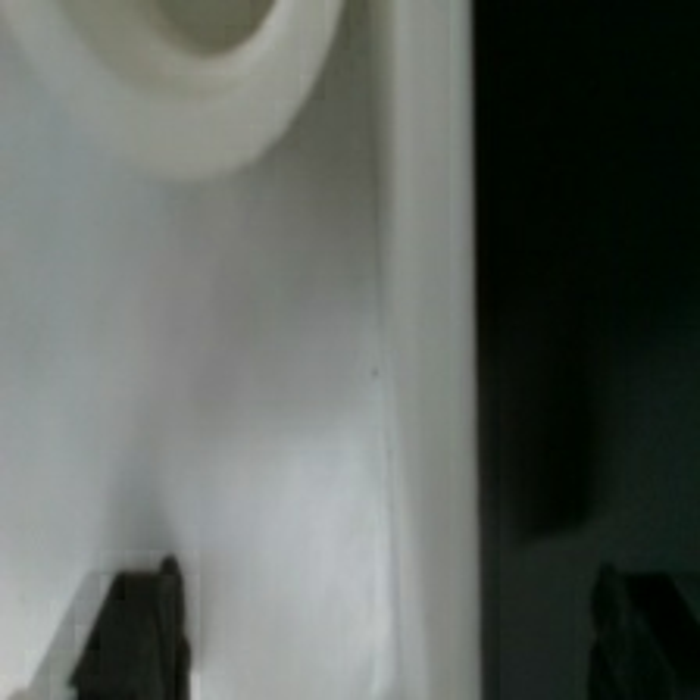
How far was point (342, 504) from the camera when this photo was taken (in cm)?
10.0

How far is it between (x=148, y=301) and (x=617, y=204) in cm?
8.8

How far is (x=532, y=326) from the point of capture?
9.6 centimetres

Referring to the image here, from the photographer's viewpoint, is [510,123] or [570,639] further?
[570,639]

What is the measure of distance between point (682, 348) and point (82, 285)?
0.116 metres

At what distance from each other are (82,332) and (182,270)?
0.79 inches

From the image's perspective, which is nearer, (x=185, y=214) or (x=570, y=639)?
(x=185, y=214)

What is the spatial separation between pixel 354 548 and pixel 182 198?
0.168ft

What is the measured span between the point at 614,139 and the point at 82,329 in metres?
0.100

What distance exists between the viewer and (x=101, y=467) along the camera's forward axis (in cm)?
9.7

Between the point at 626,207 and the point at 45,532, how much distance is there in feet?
0.387

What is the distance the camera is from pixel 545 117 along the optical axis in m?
0.089

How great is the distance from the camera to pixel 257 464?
0.099m

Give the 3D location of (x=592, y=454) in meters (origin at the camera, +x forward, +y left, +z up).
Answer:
(0.102, -0.049, -0.013)

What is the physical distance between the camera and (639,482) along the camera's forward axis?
0.342 feet

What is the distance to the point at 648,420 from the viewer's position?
10.2cm

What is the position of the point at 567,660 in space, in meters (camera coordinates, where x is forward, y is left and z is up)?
(0.111, -0.047, -0.040)

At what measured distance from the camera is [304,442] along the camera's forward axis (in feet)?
0.322

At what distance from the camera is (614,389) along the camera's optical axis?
0.327ft

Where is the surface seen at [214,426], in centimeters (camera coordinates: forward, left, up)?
(9.7, 2.8, -0.9)
